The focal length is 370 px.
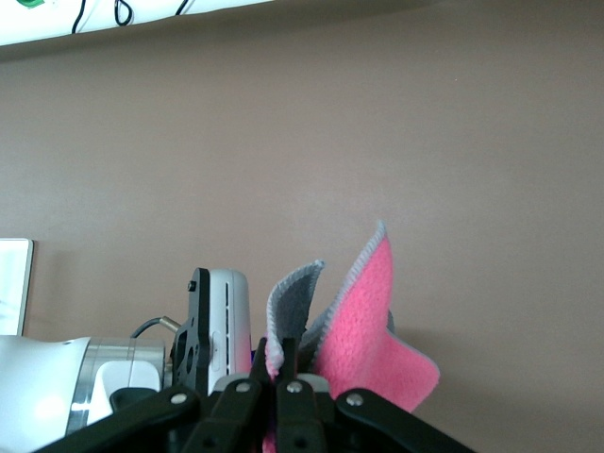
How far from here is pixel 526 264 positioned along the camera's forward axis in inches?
17.09

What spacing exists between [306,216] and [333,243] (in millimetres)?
56

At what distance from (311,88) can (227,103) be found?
143 millimetres

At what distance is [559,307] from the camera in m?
0.418

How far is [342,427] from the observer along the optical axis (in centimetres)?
10.6

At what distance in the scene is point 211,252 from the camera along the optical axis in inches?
22.21

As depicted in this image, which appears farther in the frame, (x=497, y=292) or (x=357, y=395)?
(x=497, y=292)

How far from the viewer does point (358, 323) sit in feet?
0.524

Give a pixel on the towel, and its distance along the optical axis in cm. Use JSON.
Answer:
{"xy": [373, 322], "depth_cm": 16.2}

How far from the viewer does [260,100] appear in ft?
1.895

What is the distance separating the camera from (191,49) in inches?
25.06

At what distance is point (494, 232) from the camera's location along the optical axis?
449 mm

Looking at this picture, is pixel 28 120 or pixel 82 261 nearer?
pixel 82 261

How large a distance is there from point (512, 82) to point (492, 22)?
92 millimetres

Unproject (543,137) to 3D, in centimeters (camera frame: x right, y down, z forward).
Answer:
(29.5, -11.2, 44.8)

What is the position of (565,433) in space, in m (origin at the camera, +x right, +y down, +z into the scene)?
(0.289, 0.227, 0.401)

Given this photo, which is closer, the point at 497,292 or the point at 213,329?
the point at 213,329

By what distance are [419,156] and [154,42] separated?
52.5 centimetres
